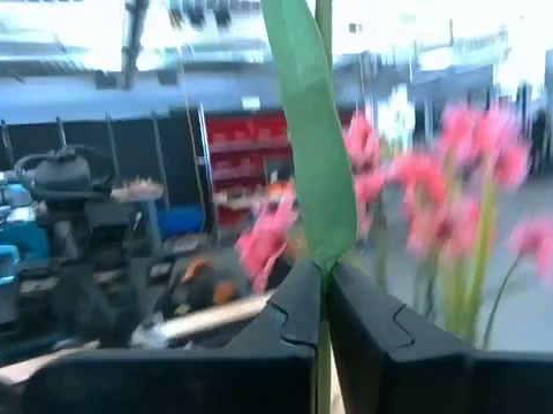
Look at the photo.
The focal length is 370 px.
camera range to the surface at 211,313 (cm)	81
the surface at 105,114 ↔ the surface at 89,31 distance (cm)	82
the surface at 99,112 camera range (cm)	404
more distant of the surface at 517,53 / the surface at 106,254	surface at 517,53
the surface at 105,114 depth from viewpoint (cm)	405
